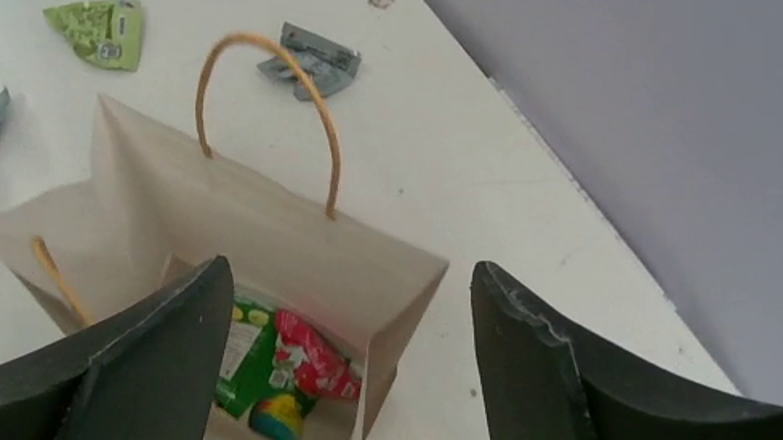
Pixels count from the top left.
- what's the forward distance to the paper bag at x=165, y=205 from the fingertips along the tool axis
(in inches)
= 7.2
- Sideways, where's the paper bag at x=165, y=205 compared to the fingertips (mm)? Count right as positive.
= -137
